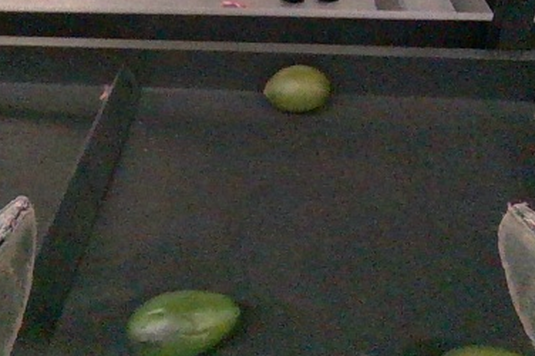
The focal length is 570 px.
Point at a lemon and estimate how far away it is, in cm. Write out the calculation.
Pixel: (298, 89)
Endpoints: (265, 89), (330, 89)
Apparent size = 330 - 265 = 65 px
Real size ≈ 9.2 cm
Depth = focal length × real size / apparent size = 570 × 9.2 / 65 = 80.7 cm
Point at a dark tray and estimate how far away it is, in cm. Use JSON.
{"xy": [345, 220], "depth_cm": 64.1}
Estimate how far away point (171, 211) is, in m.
0.662
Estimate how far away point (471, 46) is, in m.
0.849
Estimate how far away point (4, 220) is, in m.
0.089
